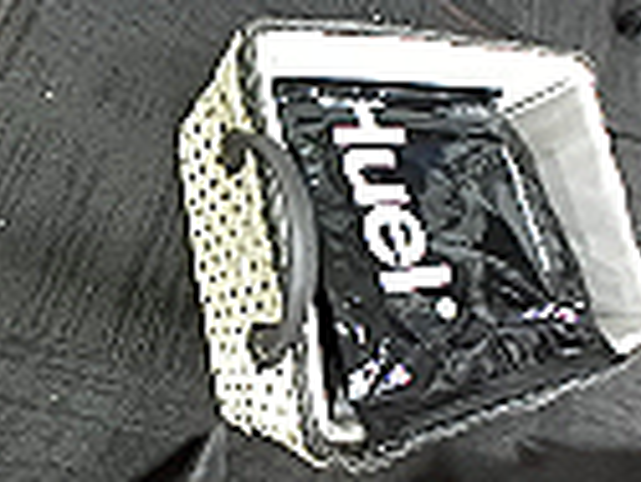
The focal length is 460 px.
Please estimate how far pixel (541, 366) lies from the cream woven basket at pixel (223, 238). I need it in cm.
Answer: Best guess: 26.5cm.
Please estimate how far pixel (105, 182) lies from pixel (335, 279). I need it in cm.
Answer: Best guess: 23.1cm.
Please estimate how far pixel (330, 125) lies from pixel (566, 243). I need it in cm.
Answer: Best guess: 24.8cm.
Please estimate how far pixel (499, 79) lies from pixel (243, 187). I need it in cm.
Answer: Best guess: 29.4cm.
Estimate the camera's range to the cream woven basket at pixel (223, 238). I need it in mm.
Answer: Close to 353mm.
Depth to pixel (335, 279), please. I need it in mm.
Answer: About 300mm from the camera.
